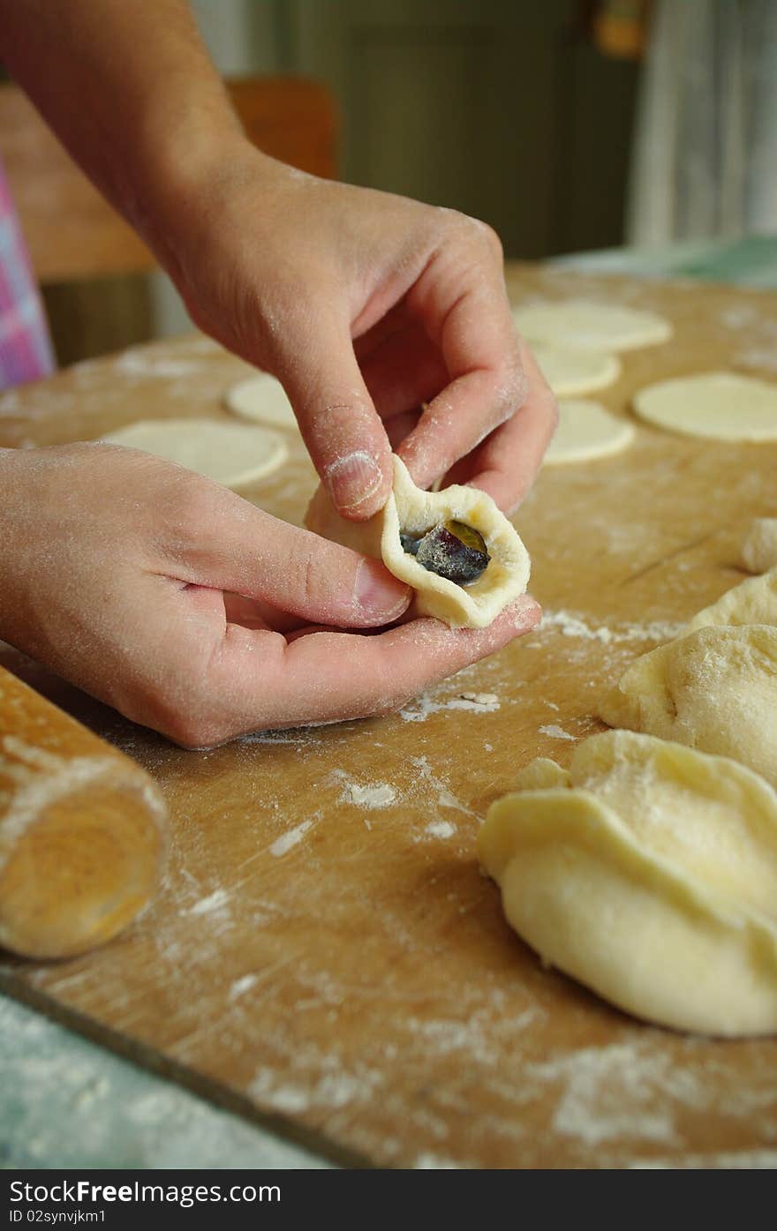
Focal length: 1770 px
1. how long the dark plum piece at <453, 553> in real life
~2.4 centimetres
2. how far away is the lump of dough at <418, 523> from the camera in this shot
~50.3 centimetres
